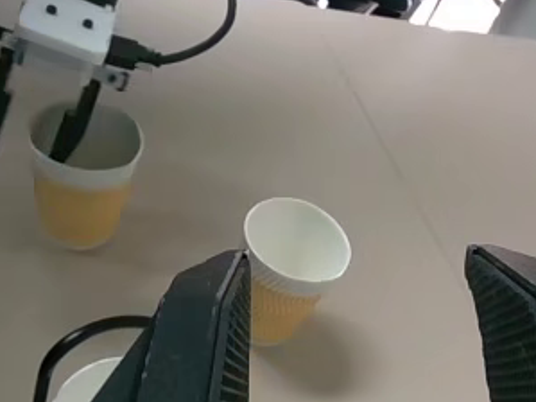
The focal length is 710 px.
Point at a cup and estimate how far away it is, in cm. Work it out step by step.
Position in the image: (298, 248)
Opposite edges: (294, 200), (303, 322)
Size in pixels = sqrt((303 - 294)^2 + (322 - 200)^2) = 122 px
Actual size: about 7.9 cm
Depth = focal length * actual size / size in pixels = 710 * 7.9 / 122 = 46.0 cm
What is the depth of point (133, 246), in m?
0.50
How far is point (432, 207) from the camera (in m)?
0.65
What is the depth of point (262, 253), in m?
0.46
